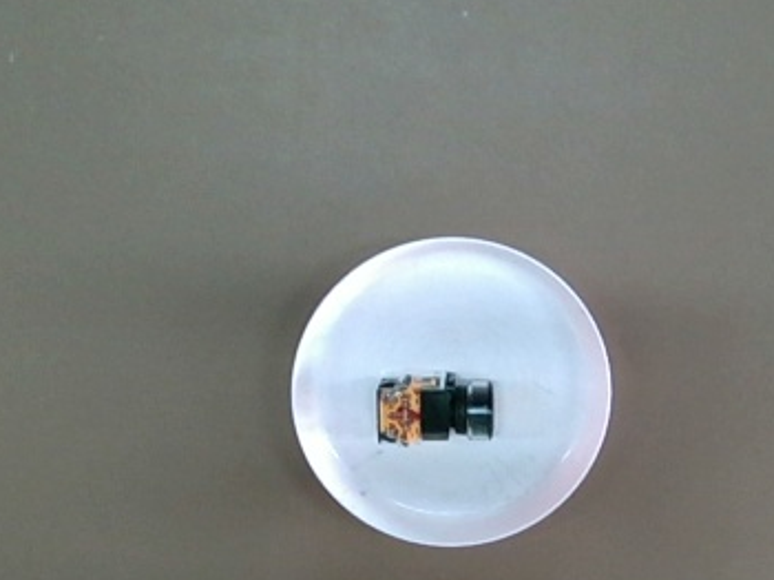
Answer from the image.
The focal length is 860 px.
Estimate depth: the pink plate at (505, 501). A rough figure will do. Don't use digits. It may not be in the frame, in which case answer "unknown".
fifty-two centimetres
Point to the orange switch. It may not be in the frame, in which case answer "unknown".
(436, 410)
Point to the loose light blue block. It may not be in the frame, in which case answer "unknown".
unknown
